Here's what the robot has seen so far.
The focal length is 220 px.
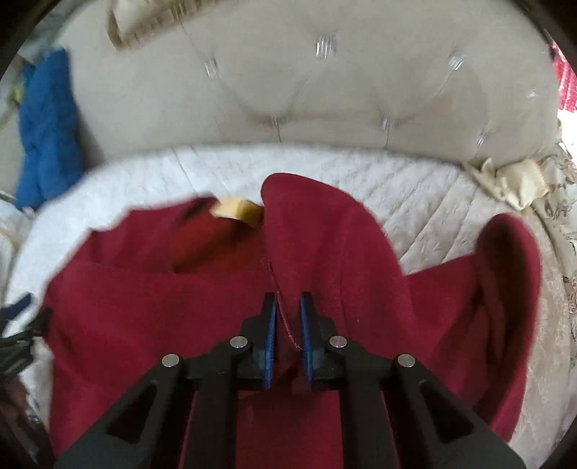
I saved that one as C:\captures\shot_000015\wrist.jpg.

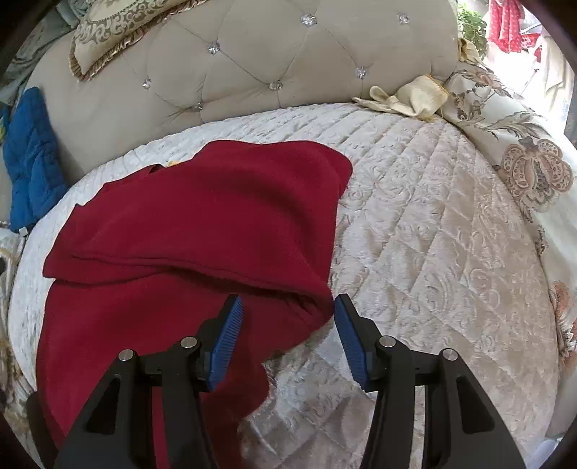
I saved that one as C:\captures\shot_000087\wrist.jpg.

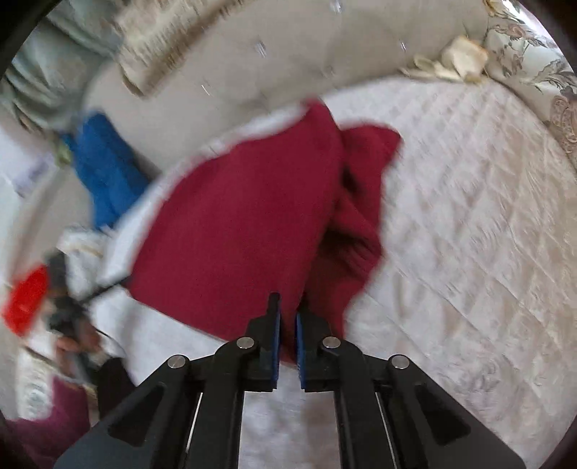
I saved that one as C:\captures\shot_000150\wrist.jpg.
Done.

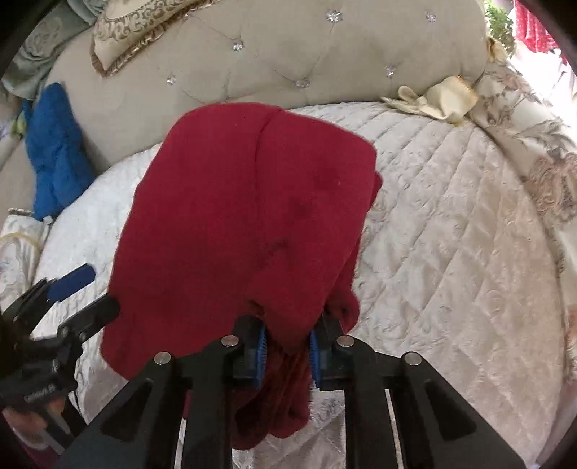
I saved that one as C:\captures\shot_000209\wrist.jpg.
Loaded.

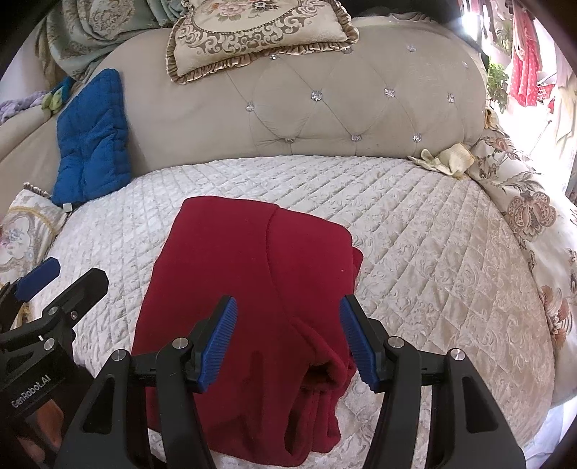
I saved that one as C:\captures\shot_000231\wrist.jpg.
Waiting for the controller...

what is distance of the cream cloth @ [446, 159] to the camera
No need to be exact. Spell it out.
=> Sixteen inches.
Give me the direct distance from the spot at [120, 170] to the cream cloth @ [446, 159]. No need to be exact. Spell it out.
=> Thirty-six inches.
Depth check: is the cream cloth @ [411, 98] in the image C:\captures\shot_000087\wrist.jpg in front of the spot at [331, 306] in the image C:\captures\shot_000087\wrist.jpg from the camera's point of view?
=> No.
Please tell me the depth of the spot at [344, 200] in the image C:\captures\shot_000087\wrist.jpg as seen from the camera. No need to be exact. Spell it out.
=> Seven inches.
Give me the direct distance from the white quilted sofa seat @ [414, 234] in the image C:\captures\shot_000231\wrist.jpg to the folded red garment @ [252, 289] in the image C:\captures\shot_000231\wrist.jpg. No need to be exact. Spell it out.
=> Nine inches.
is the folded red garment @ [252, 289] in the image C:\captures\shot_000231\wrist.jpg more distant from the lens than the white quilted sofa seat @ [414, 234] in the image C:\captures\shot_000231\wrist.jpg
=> No.
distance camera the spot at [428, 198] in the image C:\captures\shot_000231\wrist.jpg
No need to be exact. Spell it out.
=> Thirteen inches.
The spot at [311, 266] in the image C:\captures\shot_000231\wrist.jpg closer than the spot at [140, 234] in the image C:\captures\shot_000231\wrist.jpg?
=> Yes.
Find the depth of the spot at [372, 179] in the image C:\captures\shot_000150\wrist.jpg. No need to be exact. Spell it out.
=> Seven inches.
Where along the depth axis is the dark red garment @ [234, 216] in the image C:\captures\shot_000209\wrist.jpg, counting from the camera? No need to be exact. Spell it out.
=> Five inches.
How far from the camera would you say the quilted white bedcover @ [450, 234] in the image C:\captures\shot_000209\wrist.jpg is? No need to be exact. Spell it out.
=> Six inches.
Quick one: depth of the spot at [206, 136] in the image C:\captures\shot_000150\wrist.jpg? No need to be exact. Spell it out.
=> Twenty inches.
